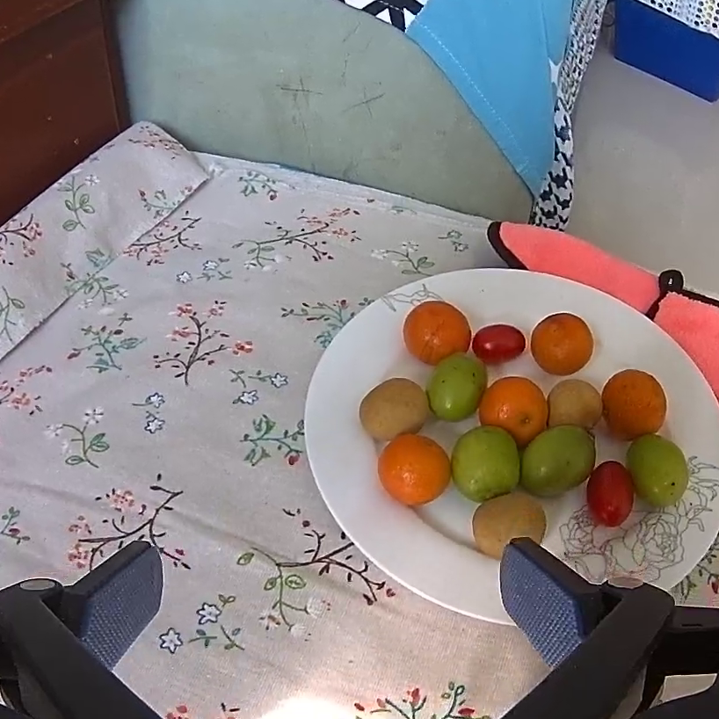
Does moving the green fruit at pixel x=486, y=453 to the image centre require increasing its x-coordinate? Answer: No.
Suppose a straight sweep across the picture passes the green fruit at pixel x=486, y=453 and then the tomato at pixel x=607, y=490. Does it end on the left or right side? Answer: Right.
